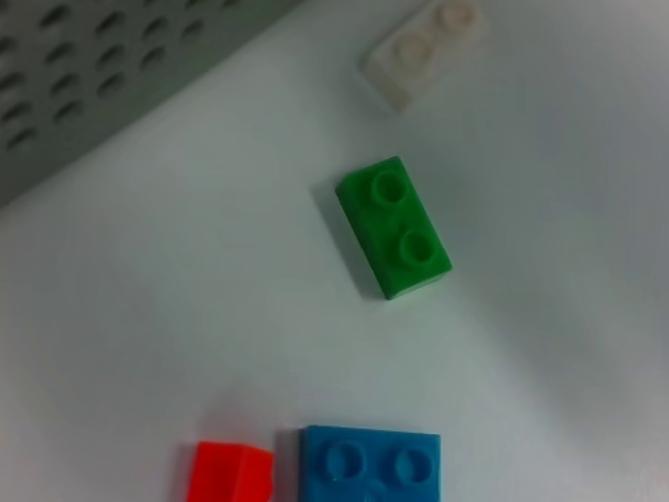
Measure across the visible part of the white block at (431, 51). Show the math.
Physical size ~ 1.6 cm
Edges: (405, 22), (448, 69)
Size in pixels = sqrt((448 - 405)**2 + (69 - 22)**2) = 64 px
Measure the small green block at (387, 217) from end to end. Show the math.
Physical size ~ 3.1 cm
Edges: (364, 168), (420, 285)
Size in pixels = sqrt((420 - 364)**2 + (285 - 168)**2) = 130 px
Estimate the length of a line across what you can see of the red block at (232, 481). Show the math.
Physical size ~ 1.8 cm
Edges: (192, 474), (271, 488)
Size in pixels = sqrt((271 - 192)**2 + (488 - 474)**2) = 80 px
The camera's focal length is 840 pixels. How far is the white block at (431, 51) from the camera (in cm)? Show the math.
Depth = focal length * physical size / size in pixels = 840 * 1.6 / 64 = 21.0 cm
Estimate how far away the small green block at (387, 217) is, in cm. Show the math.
Depth = focal length * physical size / size in pixels = 840 * 3.1 / 130 = 20.0 cm
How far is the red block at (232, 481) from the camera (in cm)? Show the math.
Depth = focal length * physical size / size in pixels = 840 * 1.8 / 80 = 18.9 cm
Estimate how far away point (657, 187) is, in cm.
22.6
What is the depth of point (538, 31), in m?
0.229
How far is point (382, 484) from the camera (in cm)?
18.6
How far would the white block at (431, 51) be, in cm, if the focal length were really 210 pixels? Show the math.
Depth = focal length * physical size / size in pixels = 210 * 1.6 / 64 = 5.2 cm
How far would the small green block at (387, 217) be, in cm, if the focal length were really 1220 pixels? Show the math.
Depth = focal length * physical size / size in pixels = 1220 * 3.1 / 130 = 29.1 cm
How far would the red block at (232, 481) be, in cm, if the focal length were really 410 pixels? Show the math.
Depth = focal length * physical size / size in pixels = 410 * 1.8 / 80 = 9.2 cm
